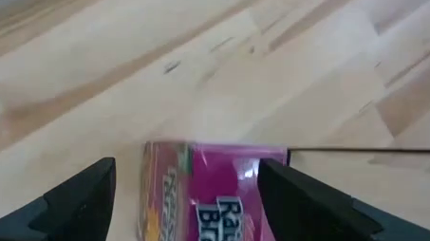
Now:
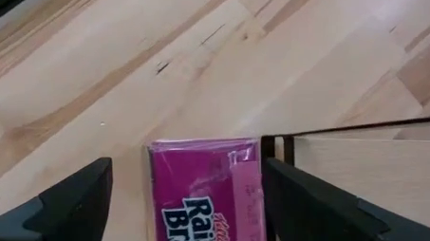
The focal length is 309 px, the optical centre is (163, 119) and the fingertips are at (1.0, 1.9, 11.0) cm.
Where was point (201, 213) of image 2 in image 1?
[232, 213]
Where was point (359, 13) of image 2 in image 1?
[352, 45]
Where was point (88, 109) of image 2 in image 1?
[94, 99]
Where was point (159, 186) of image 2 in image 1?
[195, 184]
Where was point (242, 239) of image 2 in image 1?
out of view
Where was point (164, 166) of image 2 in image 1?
[202, 165]
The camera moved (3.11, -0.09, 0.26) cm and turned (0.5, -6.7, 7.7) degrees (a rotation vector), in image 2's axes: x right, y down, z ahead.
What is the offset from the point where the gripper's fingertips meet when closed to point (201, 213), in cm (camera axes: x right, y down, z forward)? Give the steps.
Match in image 1: (232, 213)
Lens distortion: small
Corrected for the turn = (232, 213) rotated by (-0.5, 6.7, -7.7) degrees = (284, 206)
Disparity in x = 284 − 201 = 83 px
Pixels from centre = 284 − 163 = 121 px
Depth = (focal length × move right − pixels from centre × move ahead) ÷ disparity = (309 × 3.11 − 121 × 0.26) ÷ 83 = (960.99 − 31.46) ÷ 83 = 929.53 ÷ 83 = 11.2 cm
Right of the camera = (x − centre x) × depth ÷ focal length = (201 − 163) × 11.2 ÷ 309 = 1.4 cm
Down from the camera = (y − centre y) × depth ÷ focal length = (213 − 119) × 11.2 ÷ 309 = 3.4 cm
From the fingertips = (right, down, depth) − fingertips = (1.4, 3.4, 11.2) − (1.0, 1.9, 11.0) = (0.4, 1.5, 0.2) cm
Would closing now pinch that exact spot? maybe
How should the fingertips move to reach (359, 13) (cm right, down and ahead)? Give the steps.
Match in image 1: (352, 45)
Lens distortion: small
Corrected for the turn = (352, 45) rotated by (-0.5, 6.7, -7.7) degrees = (392, 13)
Disparity in x = 392 − 359 = 33 px
Pixels from centre = 392 − 163 = 229 px
Depth = (focal length × move right − pixels from centre × move ahead) ÷ disparity = (309 × 3.11 − 229 × 0.26) ÷ 33 = (960.99 − 59.54) ÷ 33 = 901.45 ÷ 33 = 27.3 cm
Right of the camera ≈ 17.6 cm
Down from the camera ≈ -9.5 cm
From the fingertips = (right, down, depth) − fingertips = (17.6, -9.5, 27.3) − (1.0, 1.9, 11.0) = (16.6, -11.4, 16.3) cm
Would closing now pinch that exact spot? no
